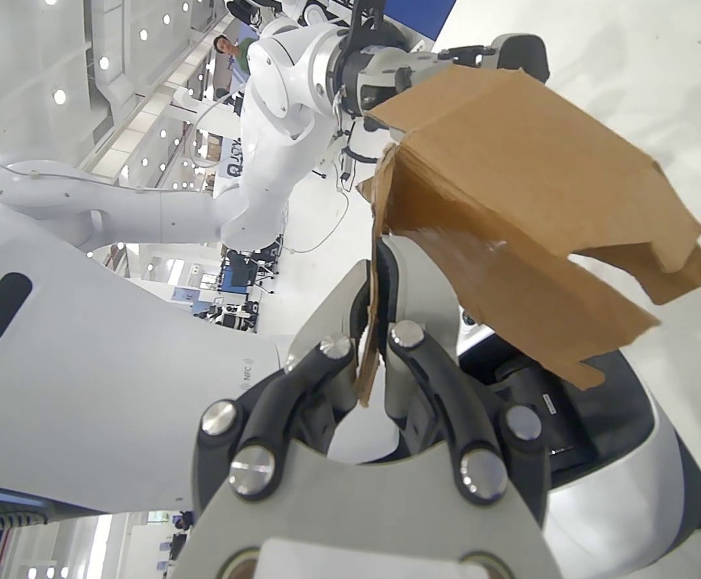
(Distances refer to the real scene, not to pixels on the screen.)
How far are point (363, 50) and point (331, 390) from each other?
0.272m

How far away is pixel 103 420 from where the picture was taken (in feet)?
0.934

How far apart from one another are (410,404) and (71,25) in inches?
256.92

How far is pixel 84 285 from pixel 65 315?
4.1 centimetres

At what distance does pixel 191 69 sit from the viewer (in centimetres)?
552.2

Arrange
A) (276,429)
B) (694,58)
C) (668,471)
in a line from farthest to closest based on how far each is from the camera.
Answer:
(668,471), (694,58), (276,429)

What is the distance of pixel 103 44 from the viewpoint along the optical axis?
4.338 meters

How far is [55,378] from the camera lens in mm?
263

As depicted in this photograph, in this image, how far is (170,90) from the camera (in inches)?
210.16

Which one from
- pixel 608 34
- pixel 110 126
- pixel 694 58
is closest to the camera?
pixel 694 58

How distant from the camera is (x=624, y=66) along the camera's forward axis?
25.2 centimetres

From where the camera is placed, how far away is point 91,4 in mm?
3936

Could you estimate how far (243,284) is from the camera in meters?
5.063

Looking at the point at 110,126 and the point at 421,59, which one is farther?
the point at 110,126

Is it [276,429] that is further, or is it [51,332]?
[51,332]

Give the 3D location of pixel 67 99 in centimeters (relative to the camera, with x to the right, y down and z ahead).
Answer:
(-419.1, -277.2, 427.1)

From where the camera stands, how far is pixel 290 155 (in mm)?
368

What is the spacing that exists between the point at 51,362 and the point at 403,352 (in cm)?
32.2

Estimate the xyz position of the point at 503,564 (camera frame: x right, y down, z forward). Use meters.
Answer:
(0.023, 0.042, 0.049)

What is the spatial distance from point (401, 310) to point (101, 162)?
6.681 m

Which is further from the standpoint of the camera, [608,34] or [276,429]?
[608,34]

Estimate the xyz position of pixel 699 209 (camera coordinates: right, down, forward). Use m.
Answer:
(0.250, -0.056, 0.201)

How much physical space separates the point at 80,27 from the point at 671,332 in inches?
262.90
